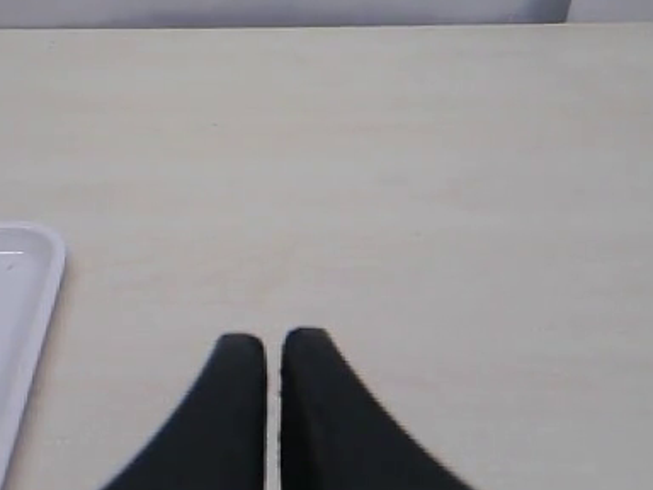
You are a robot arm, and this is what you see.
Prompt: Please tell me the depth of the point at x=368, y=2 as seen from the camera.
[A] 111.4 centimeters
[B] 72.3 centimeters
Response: B

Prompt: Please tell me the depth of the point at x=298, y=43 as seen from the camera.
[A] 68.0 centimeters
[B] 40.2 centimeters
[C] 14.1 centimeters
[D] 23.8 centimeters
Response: A

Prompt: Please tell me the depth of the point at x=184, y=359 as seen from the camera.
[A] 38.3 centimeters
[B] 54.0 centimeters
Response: A

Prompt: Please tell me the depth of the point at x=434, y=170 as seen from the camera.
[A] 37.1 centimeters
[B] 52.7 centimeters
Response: B

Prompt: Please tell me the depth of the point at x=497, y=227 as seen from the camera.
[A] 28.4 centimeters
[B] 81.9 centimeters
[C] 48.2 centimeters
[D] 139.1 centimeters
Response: C

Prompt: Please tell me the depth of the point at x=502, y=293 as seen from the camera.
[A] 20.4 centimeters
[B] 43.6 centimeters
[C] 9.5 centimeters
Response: B

